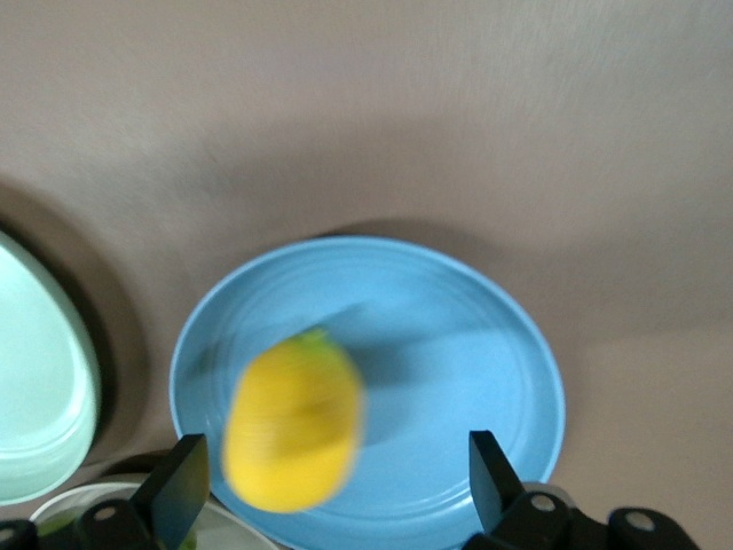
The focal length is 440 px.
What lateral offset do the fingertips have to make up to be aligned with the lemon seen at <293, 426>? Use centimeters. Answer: Best guess: 2.0 cm left.
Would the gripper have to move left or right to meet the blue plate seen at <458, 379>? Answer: From what I can see, right.
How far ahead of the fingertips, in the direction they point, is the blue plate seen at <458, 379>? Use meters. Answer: About 0.059 m along the axis.
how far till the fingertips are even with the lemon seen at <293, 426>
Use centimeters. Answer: About 1.8 cm, forward only.
